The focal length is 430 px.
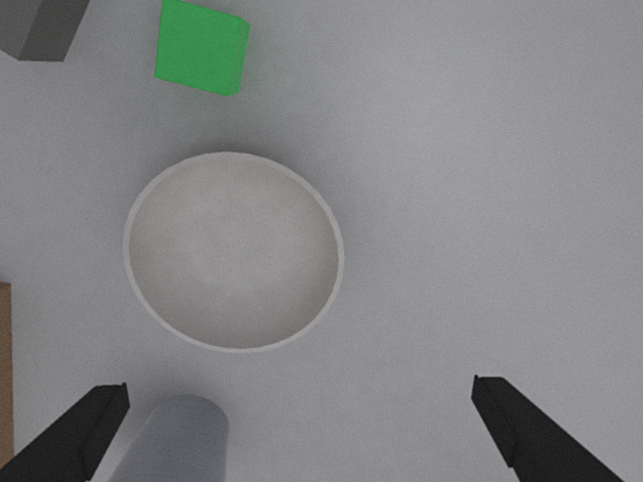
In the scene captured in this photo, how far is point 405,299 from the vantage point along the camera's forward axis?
0.27 m

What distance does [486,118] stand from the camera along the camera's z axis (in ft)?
0.77

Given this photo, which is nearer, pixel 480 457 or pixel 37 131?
pixel 37 131

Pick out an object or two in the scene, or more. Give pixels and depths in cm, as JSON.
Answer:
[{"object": "block", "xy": [201, 47], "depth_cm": 18.7}, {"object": "bowl", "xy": [233, 252], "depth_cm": 25.4}]

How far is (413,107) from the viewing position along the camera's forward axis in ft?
0.76

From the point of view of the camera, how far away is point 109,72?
0.22 m

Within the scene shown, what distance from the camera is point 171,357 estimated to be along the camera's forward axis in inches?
11.19

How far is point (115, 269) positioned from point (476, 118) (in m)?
0.23

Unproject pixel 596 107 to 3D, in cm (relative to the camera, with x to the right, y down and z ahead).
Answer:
(14.8, -7.2, 23.3)

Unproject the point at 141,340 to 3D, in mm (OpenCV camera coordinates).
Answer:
(-115, 64, 279)

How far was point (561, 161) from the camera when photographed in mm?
243

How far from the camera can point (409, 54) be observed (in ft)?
0.72

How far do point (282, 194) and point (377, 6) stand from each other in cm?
10.5

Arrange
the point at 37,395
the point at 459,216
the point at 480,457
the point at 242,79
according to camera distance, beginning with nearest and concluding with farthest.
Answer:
the point at 242,79, the point at 459,216, the point at 37,395, the point at 480,457

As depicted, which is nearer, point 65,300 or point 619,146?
point 619,146

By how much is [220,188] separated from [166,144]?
0.121 feet

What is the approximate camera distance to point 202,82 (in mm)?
192

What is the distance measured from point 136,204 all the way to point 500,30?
20.1cm
